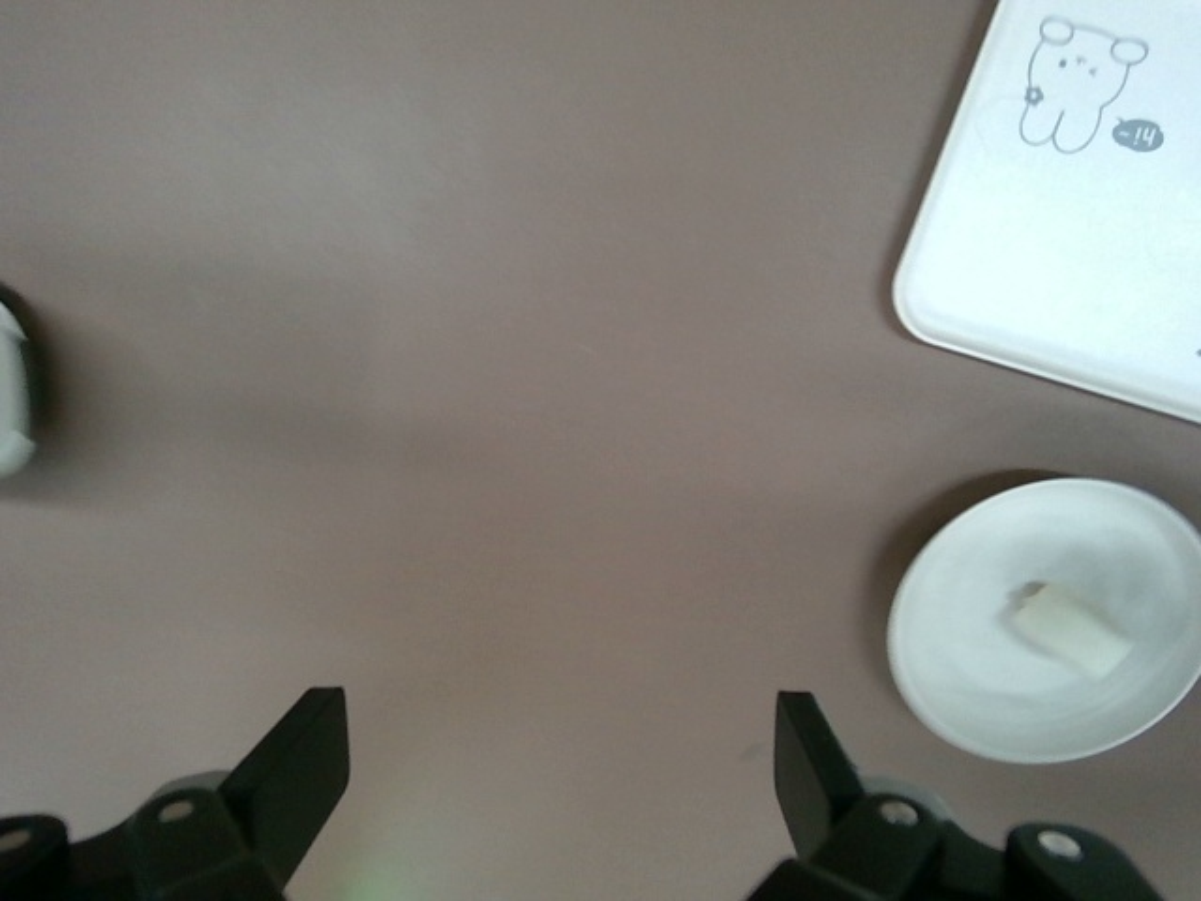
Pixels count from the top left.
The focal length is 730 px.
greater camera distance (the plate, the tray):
The plate
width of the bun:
0.037 m
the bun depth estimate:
0.450 m
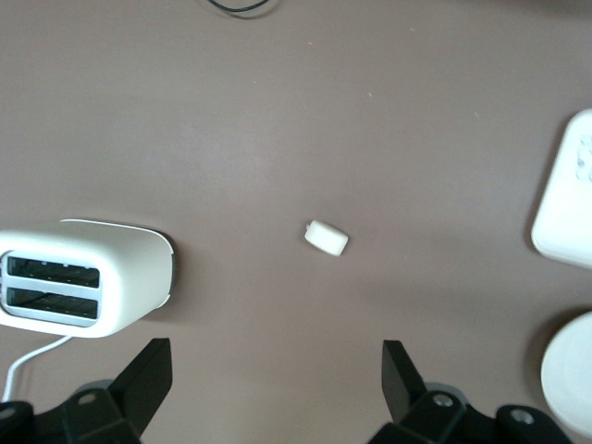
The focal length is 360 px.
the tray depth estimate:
0.537 m
